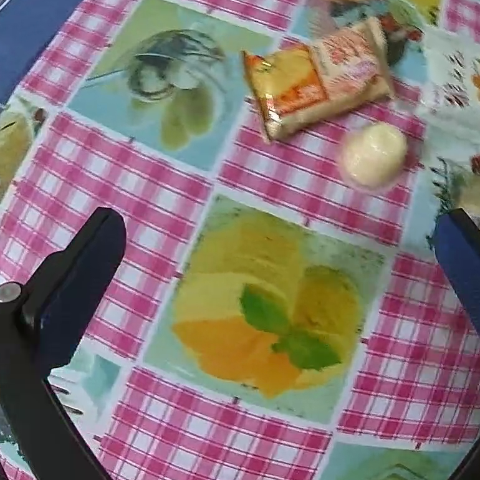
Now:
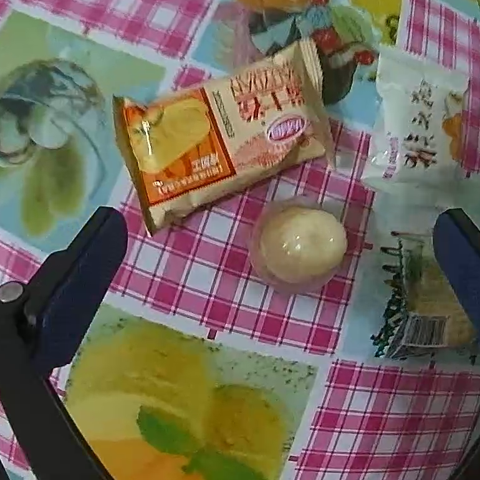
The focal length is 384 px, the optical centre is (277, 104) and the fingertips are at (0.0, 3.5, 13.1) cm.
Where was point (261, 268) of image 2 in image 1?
[344, 174]
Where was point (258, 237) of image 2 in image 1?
[341, 152]
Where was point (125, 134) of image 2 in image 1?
[248, 75]
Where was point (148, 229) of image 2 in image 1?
[266, 139]
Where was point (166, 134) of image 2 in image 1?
[281, 71]
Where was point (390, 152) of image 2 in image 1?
[434, 96]
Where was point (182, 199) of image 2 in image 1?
[292, 116]
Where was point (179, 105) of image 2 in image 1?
[289, 54]
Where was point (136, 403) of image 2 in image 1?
[242, 282]
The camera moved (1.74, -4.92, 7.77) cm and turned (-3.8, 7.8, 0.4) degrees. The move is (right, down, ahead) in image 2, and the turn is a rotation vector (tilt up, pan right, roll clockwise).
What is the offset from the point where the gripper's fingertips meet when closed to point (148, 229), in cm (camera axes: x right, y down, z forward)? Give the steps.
In image 1: (266, 139)
Lens distortion: too large to triangulate
Depth ~ 15.3 cm
Right of the camera ~ -5.6 cm
Down from the camera ~ 5.4 cm
Offset = (right, down, depth) - fingertips = (-5.6, 5.4, 15.3) - (0.0, 3.5, 13.1) = (-5.6, 1.9, 2.2) cm
Between the fingers? no
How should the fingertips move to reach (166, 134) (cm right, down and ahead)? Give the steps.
In image 1: (281, 71)
Lens distortion: small
Without the rotation = (281, 71) rotated by (3.8, -7.8, -0.4) degrees = (228, 45)
Shift in y = 45 - 134 = -89 px
Pixels from centre = 45 - 104 = -59 px
Depth = (focal length * move down - pixels from centre * move ahead) / shift = (384 * (-4.92) - (-59) * 7.77) / (-89) = (-1889.28 - (-458.43)) / (-89) = -1430.85 / (-89) = 16.1 cm
Right of the camera ~ -4.8 cm
Down from the camera ~ 1.3 cm
Offset = (right, down, depth) - fingertips = (-4.8, 1.3, 16.1) - (0.0, 3.5, 13.1) = (-4.8, -2.2, 3.0) cm
Between the fingers? no
